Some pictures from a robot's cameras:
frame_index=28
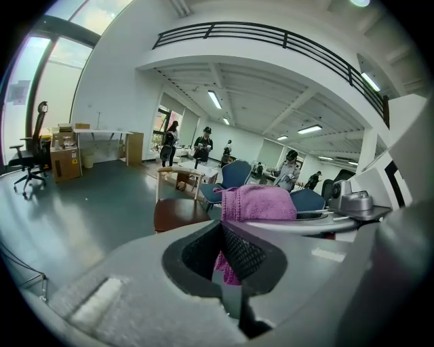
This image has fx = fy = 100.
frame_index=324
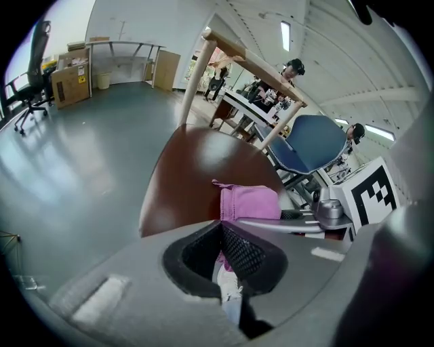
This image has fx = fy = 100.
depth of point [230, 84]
Roughly 3.8m

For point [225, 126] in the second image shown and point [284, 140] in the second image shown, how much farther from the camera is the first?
Roughly 1.2m

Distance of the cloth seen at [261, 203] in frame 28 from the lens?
Roughly 0.1m

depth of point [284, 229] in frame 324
Roughly 0.1m

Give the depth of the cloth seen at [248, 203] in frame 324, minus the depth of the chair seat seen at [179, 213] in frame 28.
-0.5m

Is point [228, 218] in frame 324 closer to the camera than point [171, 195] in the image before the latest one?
Yes

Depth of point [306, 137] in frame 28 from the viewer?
Roughly 3.6m

